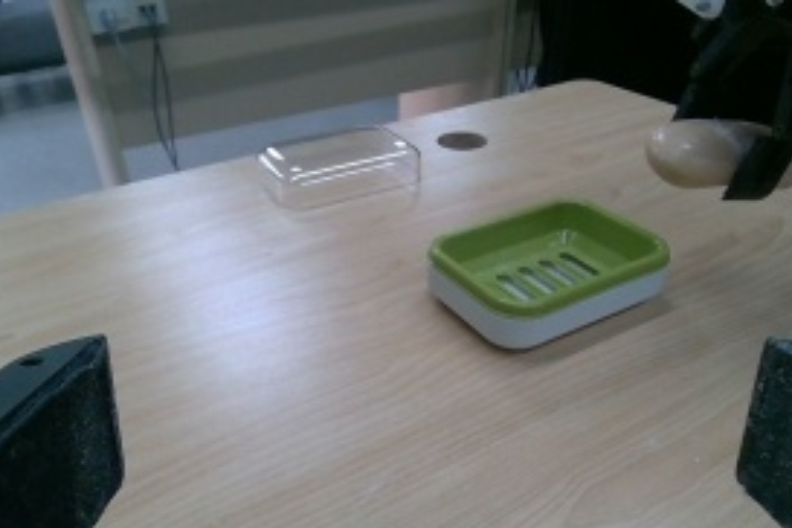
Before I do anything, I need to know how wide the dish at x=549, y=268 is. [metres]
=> ~0.136 metres.
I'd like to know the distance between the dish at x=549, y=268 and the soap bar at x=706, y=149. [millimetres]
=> ~107 millimetres.
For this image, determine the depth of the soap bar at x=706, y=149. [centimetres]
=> ~34.7 centimetres.
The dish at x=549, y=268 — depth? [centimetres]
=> ~39.8 centimetres.
